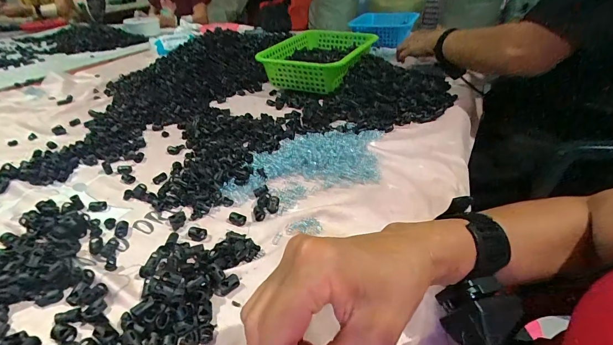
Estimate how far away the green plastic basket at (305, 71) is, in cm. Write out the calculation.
Edges: (255, 57), (377, 37)
Actual span ≈ 31.8 cm
Span in the image = √((377 − 255)² + (57 − 37)²) = 124 px
Focal length ≈ 320 px
Depth = focal length × actual span ÷ span in the image = 320 × 31.8 ÷ 124 = 82.1 cm
